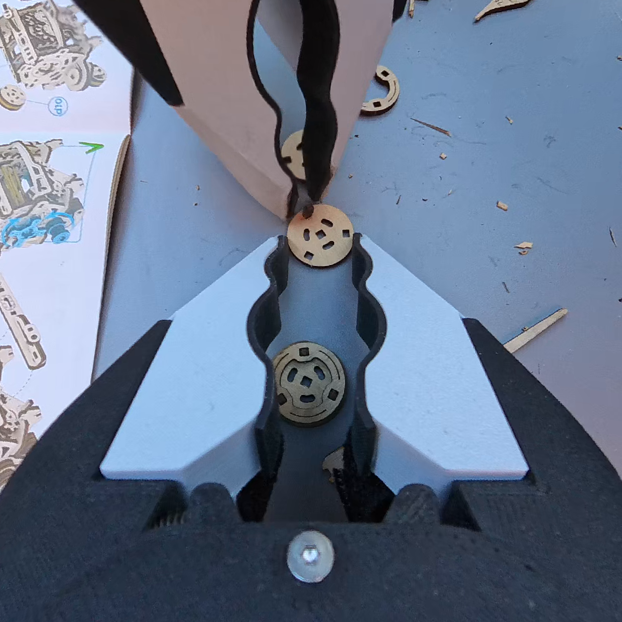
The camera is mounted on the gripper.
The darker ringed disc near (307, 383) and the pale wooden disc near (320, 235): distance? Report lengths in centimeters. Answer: 5.6 cm
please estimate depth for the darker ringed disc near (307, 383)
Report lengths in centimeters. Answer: 14.2 cm
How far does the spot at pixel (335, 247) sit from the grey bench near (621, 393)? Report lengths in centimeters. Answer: 11.5 cm
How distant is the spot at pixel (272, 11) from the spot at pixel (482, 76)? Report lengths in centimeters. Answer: 10.2 cm
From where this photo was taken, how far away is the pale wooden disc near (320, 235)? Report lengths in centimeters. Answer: 15.5 cm
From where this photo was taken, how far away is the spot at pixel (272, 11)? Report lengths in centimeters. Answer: 12.2 cm
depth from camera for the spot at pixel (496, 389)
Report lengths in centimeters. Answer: 7.7 cm
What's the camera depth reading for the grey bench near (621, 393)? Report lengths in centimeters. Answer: 14.2 cm
